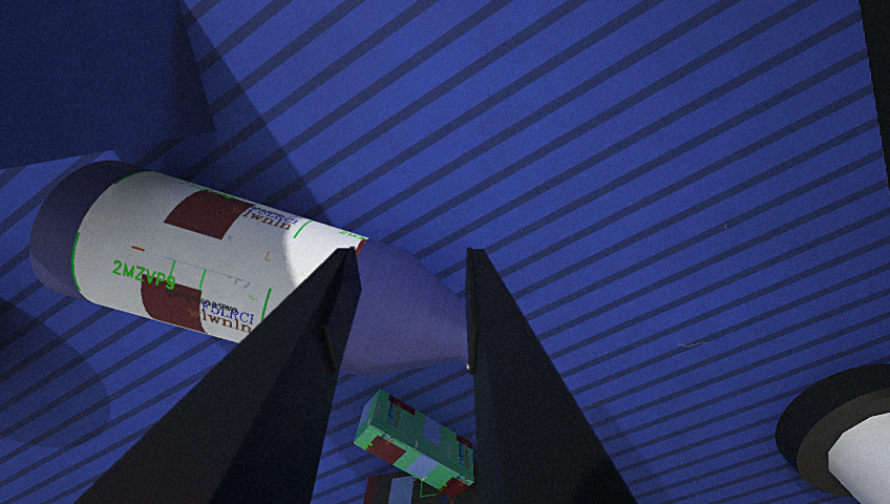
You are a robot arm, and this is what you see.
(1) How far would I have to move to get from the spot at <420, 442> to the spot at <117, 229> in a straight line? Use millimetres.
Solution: About 183 millimetres
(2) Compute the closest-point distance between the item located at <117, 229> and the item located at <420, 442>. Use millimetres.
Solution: About 47 millimetres
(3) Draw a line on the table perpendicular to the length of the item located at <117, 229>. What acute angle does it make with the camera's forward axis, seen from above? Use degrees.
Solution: About 18°
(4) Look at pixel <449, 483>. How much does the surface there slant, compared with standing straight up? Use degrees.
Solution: About 90°
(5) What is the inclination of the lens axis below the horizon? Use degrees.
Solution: About 67°
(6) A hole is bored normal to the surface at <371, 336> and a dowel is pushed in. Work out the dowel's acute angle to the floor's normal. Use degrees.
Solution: About 12°
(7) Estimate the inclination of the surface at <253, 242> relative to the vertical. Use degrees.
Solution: About 35°
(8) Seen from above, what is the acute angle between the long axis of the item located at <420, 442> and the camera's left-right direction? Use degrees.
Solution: About 37°
